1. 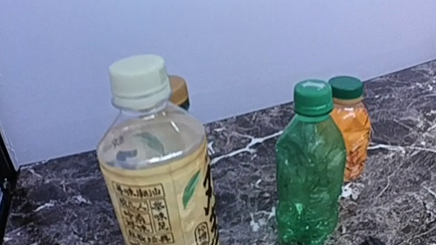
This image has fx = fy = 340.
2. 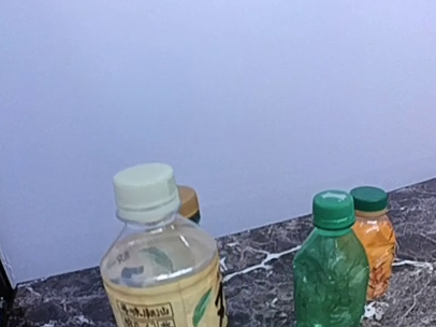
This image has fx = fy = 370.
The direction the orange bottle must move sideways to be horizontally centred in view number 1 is left.
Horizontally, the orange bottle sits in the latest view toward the right.
